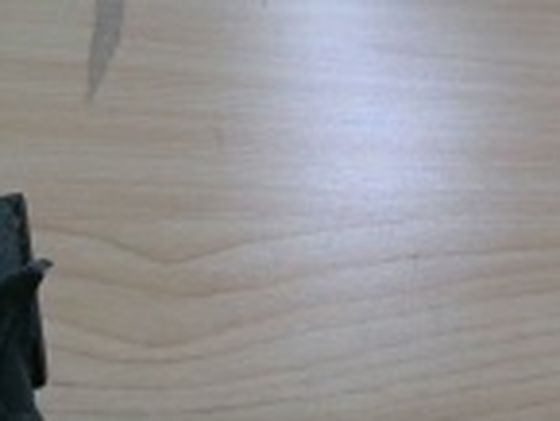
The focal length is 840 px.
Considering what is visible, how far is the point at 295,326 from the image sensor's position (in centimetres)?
17.9

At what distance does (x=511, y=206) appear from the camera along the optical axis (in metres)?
0.22

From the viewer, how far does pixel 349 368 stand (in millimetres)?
172

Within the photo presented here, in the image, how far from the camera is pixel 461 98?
0.27 metres

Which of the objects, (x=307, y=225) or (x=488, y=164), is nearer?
(x=307, y=225)

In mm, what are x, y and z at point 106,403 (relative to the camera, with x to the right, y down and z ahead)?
(-32, 36, 160)

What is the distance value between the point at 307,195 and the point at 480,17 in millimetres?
139

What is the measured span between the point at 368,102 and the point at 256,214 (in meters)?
0.07

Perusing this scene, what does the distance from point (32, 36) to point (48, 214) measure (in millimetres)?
88

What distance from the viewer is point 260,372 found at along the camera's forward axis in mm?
169

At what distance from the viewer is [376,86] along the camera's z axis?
0.869ft

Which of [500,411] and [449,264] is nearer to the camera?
[500,411]

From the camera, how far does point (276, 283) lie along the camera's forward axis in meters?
0.19

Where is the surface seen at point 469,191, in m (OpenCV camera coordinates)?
(0.052, -0.005, 0.224)

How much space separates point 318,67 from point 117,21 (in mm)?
68

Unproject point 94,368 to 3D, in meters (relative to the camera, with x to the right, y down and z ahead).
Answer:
(-0.036, 0.031, 0.166)

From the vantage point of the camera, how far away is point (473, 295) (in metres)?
0.19

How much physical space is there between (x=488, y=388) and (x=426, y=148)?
88 mm

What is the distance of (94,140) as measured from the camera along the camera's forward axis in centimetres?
22.6

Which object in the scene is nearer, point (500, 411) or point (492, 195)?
point (500, 411)

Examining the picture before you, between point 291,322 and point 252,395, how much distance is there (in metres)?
0.02

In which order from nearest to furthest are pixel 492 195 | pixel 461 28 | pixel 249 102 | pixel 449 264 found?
pixel 449 264 < pixel 492 195 < pixel 249 102 < pixel 461 28

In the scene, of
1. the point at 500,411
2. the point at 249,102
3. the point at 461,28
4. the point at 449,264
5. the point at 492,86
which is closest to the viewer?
the point at 500,411
